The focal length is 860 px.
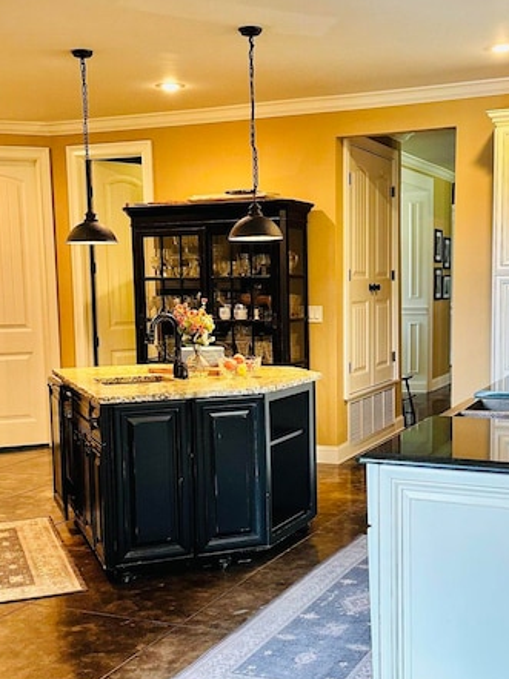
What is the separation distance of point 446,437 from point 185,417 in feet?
5.38

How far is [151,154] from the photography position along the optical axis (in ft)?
23.4

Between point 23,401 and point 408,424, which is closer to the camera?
point 408,424

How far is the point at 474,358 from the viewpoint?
6.04m

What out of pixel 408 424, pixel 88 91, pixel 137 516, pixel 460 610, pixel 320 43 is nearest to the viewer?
pixel 460 610

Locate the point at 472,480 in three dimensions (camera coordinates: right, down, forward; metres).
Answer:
(0.59, 0.38, 2.30)

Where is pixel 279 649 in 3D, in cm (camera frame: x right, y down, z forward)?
(10, 119, 326)

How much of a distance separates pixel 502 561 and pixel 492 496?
18cm

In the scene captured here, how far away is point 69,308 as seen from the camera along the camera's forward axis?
7.54 metres

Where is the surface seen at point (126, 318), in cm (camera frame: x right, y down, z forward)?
(-113, -18, 778)

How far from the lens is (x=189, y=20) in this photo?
4427mm

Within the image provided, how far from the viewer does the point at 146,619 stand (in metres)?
3.62

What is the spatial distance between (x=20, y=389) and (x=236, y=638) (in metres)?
4.63

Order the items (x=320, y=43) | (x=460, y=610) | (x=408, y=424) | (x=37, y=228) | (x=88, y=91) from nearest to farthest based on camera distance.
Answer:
(x=460, y=610) < (x=408, y=424) < (x=320, y=43) < (x=88, y=91) < (x=37, y=228)

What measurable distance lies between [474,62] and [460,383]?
2.15 metres

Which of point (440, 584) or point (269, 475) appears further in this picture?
point (269, 475)

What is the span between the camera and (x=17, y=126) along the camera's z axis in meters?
7.31

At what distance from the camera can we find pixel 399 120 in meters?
6.20

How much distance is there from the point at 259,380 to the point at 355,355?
2.50 metres

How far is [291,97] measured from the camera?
6349 millimetres

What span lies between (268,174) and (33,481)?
2.90m

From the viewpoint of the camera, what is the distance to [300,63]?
17.5 ft

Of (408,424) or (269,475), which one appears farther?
(269,475)
